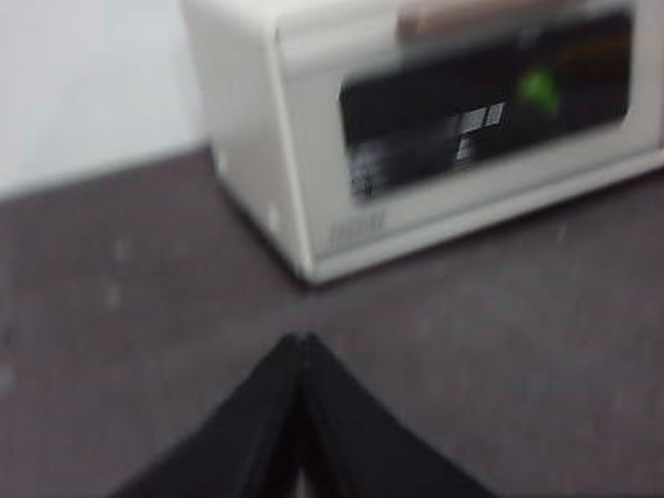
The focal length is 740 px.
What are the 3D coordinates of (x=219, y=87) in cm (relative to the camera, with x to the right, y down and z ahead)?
(-8.4, -12.0, 54.5)

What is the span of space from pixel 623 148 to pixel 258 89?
0.284 metres

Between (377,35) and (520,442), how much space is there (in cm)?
23.7

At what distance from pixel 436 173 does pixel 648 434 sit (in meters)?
0.207

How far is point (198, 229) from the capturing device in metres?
0.633

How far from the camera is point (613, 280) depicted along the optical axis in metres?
0.498

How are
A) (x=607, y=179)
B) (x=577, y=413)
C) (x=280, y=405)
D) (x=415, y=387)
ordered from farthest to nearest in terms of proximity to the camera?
(x=607, y=179) → (x=415, y=387) → (x=577, y=413) → (x=280, y=405)

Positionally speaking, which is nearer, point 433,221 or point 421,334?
point 421,334

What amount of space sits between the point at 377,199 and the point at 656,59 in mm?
226

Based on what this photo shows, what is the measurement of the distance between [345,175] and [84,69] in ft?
1.274

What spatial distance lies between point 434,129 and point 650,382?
0.196m

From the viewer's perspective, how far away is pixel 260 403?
0.340 feet

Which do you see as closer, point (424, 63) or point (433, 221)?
point (424, 63)

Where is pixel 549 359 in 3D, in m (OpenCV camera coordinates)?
(0.125, 0.063, 0.441)

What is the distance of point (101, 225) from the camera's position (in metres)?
0.663

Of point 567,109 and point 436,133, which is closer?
point 436,133

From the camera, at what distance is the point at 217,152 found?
2.066 ft

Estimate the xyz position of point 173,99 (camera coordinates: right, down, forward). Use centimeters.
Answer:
(-17.0, -16.1, 78.8)

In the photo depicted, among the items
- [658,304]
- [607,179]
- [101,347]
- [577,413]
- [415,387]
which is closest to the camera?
[577,413]

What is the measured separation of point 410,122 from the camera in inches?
18.85

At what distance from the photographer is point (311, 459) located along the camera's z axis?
0.111 metres

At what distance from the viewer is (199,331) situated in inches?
19.94

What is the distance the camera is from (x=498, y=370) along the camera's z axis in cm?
43.8
